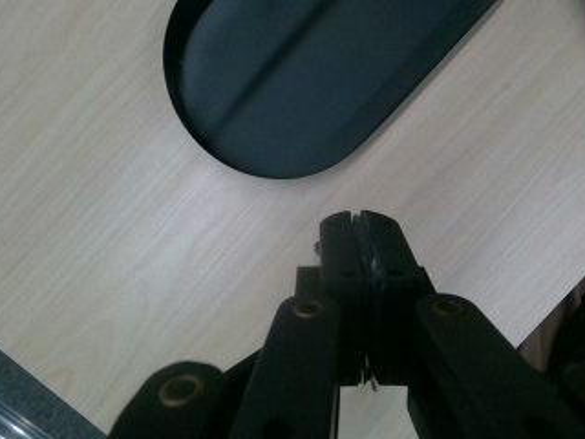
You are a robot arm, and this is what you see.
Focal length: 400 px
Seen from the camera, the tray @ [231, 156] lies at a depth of 11.5 inches.
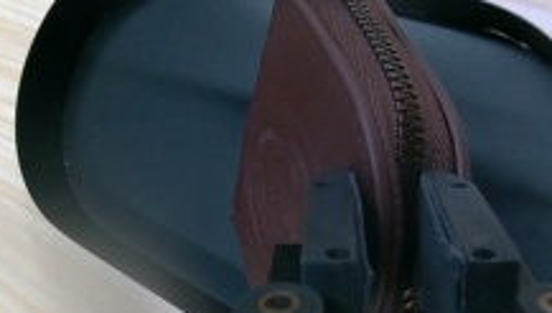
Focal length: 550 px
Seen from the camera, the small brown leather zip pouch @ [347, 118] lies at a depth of 4.9 inches.
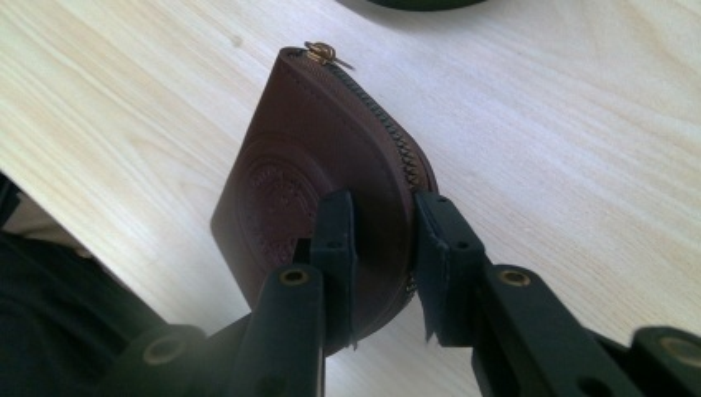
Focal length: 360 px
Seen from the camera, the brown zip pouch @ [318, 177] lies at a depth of 5.0 inches.
